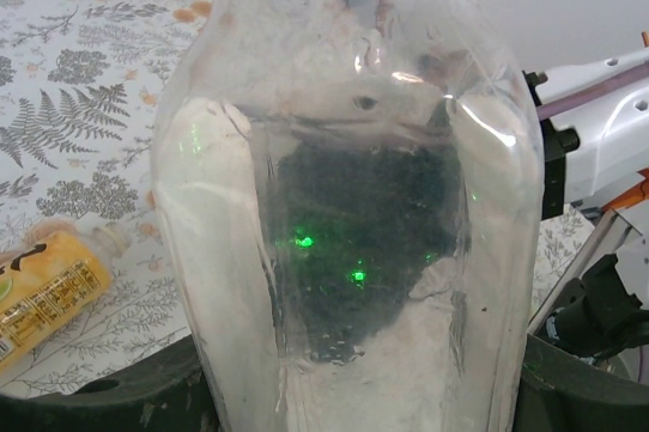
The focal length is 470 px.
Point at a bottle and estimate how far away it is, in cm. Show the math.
Pixel: (40, 288)
Edge pixels: (16, 257), (67, 322)
Apparent size = sqrt((67 - 16)^2 + (322 - 257)^2) = 83 px
Actual size: about 6.0 cm
Depth = focal length * actual size / apparent size = 470 * 6.0 / 83 = 34.0 cm
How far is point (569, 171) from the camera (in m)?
0.240
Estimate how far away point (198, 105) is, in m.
0.074
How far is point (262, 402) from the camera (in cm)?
8.6
